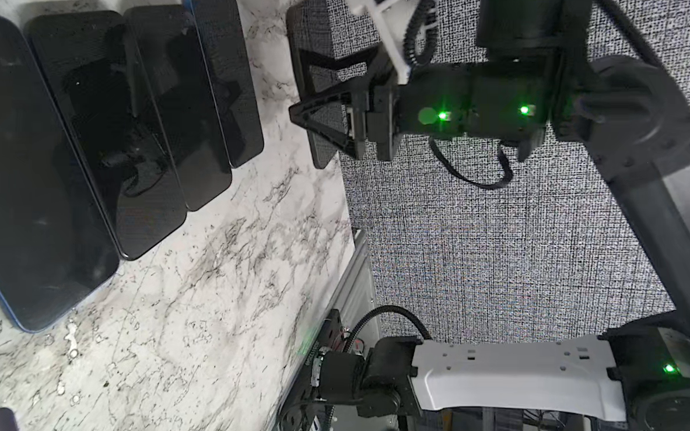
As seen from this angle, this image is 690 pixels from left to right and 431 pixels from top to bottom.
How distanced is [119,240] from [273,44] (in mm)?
309

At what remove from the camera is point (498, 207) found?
2.322ft

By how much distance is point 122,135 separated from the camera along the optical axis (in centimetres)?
24.7

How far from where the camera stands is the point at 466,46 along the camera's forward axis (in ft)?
2.021

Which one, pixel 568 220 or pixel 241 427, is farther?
pixel 568 220

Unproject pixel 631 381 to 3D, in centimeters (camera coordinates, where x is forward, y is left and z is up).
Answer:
(38.7, -25.4, -14.1)

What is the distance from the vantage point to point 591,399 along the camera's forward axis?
40.4 centimetres

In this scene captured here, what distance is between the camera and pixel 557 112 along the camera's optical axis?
1.031 feet

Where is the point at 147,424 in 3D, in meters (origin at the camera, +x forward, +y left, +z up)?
(0.268, 0.147, -0.146)

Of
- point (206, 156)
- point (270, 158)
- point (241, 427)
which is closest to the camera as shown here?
point (206, 156)

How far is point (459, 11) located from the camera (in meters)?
0.600

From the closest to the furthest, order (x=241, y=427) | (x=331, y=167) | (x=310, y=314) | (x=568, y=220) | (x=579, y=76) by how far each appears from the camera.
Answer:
(x=579, y=76) < (x=241, y=427) < (x=310, y=314) < (x=331, y=167) < (x=568, y=220)

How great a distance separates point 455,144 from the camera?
681mm

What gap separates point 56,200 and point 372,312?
0.536m

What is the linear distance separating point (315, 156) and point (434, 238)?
15.13 inches

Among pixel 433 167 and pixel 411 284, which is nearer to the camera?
pixel 433 167

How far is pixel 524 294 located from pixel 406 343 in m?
0.350

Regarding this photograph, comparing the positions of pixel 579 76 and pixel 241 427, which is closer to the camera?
pixel 579 76

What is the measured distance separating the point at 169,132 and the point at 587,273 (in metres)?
0.699

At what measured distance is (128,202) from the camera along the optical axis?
0.822 ft

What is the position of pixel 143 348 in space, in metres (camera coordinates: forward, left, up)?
(0.268, 0.149, -0.092)

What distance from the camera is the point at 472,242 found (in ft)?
2.454

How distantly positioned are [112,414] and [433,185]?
1.956ft
